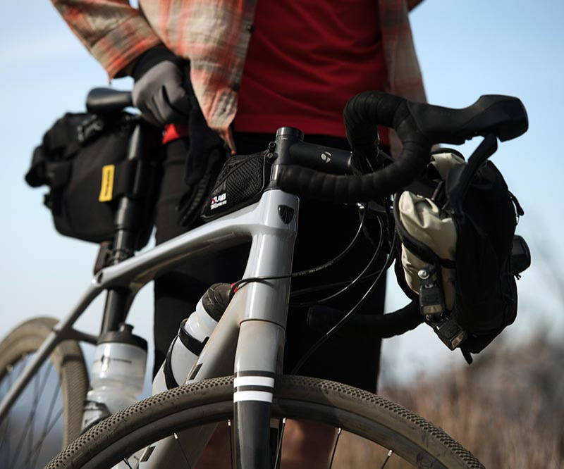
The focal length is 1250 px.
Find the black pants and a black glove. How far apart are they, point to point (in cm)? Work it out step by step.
Black pants: pixel (309, 254), depth: about 208.6 cm
Black glove: pixel (199, 167), depth: about 207.2 cm
Difference in the image plane: about 23.2 cm
Depth difference = 208.6 - 207.2 = 1.4 cm
Straight-line distance = sqrt(difference in the image plane^2 + depth difference^2) = sqrt(23.2^2 + 1.4^2) = 23.2 cm
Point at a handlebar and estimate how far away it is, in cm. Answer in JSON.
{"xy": [412, 139], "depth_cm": 146.4}
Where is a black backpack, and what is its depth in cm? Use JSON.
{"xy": [476, 253], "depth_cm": 149.5}
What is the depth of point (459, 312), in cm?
152.6
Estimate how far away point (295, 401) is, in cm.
156.5
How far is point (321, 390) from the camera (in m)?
1.560
